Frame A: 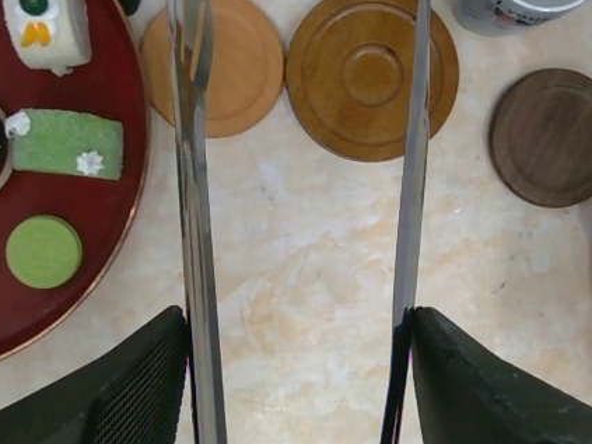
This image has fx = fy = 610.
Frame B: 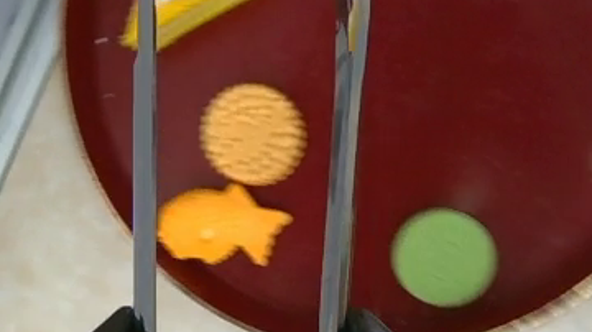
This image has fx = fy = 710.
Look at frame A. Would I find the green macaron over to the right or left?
Left.

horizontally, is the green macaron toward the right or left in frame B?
Right.

